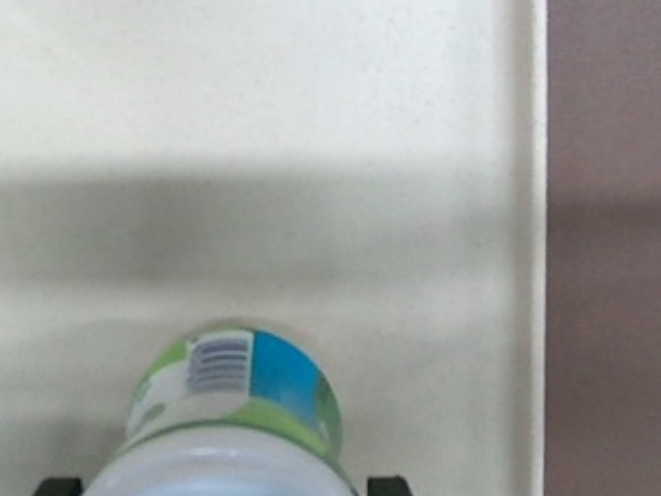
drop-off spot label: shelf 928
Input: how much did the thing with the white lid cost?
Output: i can't tell what it cost from the photo.
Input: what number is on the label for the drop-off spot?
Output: the drop-off spot is labelled shelf 928.
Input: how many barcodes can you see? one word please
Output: one
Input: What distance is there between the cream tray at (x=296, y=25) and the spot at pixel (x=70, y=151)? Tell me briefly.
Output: That's roughly 2.6 inches.
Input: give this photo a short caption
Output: container with a colorful label on a pale surface
